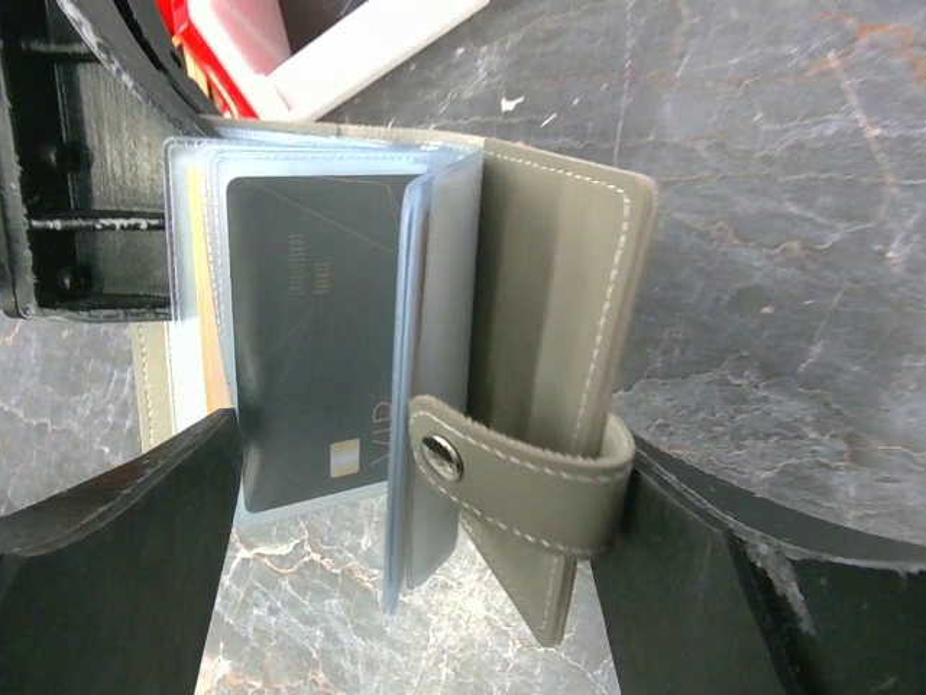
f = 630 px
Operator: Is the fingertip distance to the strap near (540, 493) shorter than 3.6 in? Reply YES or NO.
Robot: YES.
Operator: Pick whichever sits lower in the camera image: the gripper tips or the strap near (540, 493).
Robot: The strap near (540, 493).
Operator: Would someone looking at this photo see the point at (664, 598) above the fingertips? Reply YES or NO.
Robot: NO.
